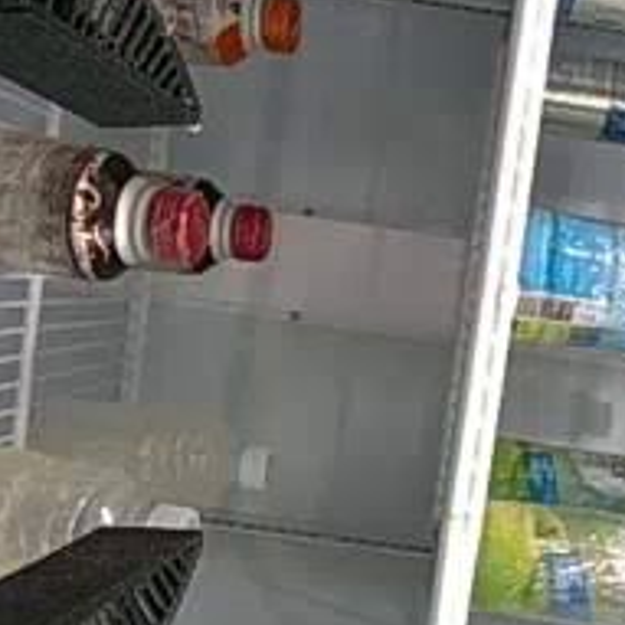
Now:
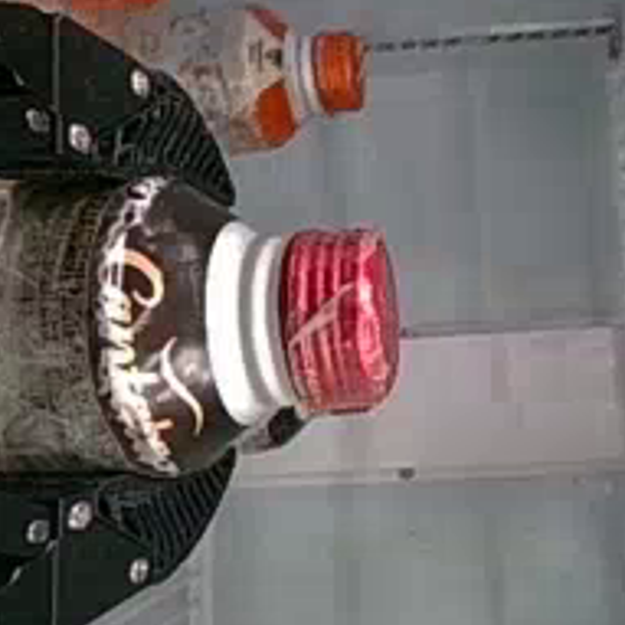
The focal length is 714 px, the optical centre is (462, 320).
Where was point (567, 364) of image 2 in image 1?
[425, 260]
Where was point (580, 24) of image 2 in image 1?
[485, 5]
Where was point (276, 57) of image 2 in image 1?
[236, 7]
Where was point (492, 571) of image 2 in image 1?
[343, 394]
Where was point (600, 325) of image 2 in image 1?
[456, 237]
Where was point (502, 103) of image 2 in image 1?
[418, 52]
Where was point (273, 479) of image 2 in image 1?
[196, 300]
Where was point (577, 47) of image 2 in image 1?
[482, 22]
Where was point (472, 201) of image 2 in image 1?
[381, 124]
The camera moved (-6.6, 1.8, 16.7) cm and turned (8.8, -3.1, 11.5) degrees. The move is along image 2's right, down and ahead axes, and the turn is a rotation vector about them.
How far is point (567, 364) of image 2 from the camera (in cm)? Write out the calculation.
In image 1: (425, 260)
Lens distortion: small
Without the rotation = (425, 260) rotated by (-8.8, 3.1, -11.5) degrees = (463, 374)
Shift in x = 463 - 567 = -104 px
Pixels from centre = 463 - 462 = 1 px
Depth = (focal length * move right - pixels from centre * move ahead) / shift = (714 * (-6.6) - 1 * 16.7) / (-104) = (-4712.4 - 16.7) / (-104) = -4729.1 / (-104) = 45.5 cm
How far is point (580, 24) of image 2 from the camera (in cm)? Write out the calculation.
In image 1: (485, 5)
Lens distortion: small
Without the rotation = (485, 5) rotated by (-8.8, 3.1, -11.5) degrees = (472, 126)
Shift in x = 472 - 580 = -108 px
Pixels from centre = 472 - 462 = 10 px
Depth = (focal length * move right - pixels from centre * move ahead) / shift = (714 * (-6.6) - 10 * 16.7) / (-108) = (-4712.4 - 167) / (-108) = -4879.4 / (-108) = 45.2 cm
